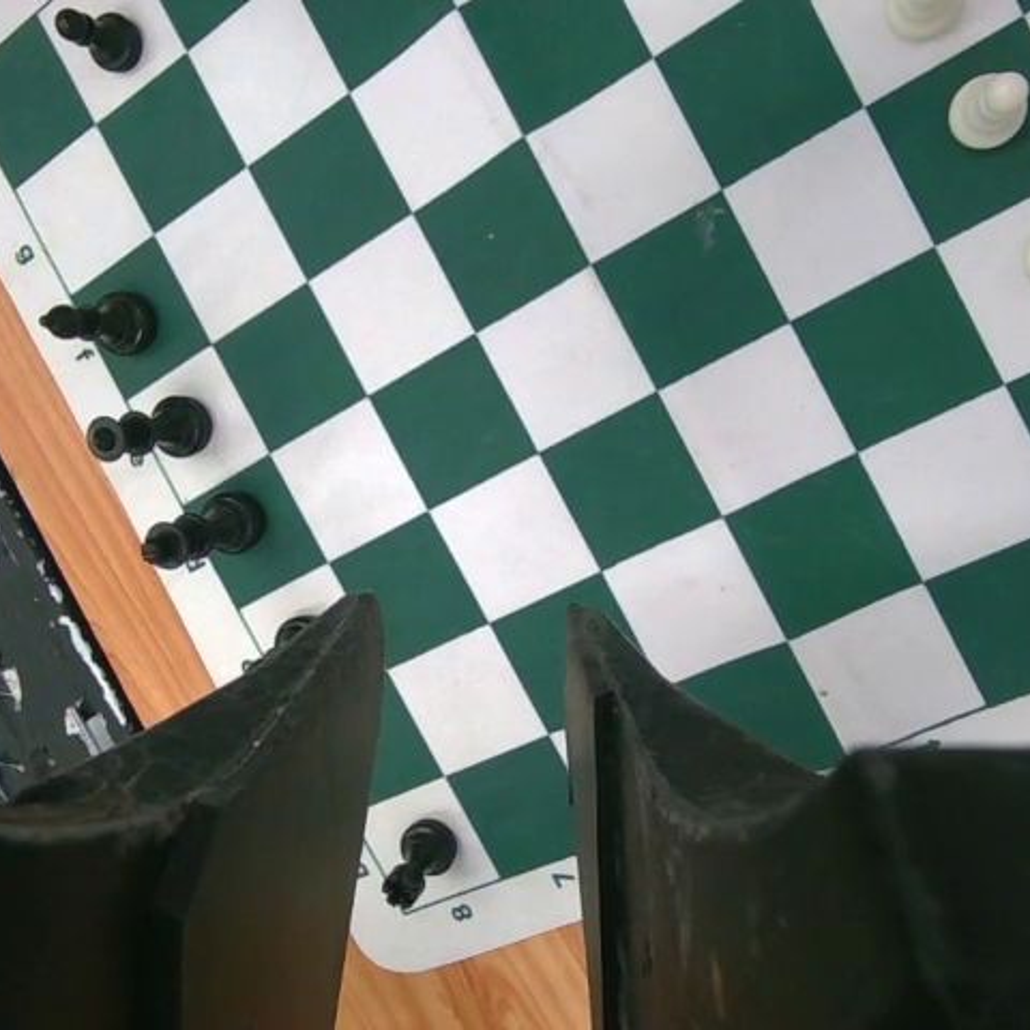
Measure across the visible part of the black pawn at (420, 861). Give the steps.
True size: about 2.8 cm
Endpoints: (399, 905), (440, 823)
Size in the image = sqrt((440 - 399)^2 + (905 - 823)^2) = 92 px
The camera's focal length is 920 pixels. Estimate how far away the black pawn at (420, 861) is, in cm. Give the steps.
Distance = focal length * true size / size in the image = 920 * 2.8 / 92 = 28.0 cm
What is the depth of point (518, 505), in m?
0.259
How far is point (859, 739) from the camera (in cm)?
24.4
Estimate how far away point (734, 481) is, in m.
0.241
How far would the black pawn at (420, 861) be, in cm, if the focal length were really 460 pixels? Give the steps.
Distance = focal length * true size / size in the image = 460 * 2.8 / 92 = 14.0 cm
